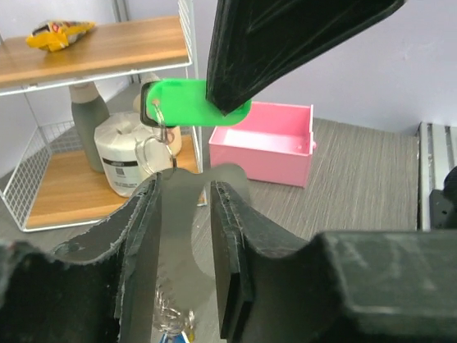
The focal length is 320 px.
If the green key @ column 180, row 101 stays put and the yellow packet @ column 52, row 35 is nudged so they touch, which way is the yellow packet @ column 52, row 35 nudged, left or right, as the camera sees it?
Right.
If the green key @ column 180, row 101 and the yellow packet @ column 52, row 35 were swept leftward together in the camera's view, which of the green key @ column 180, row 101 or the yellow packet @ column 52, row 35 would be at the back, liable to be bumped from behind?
The green key.
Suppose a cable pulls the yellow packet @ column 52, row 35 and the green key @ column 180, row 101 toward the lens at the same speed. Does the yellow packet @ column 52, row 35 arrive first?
No.
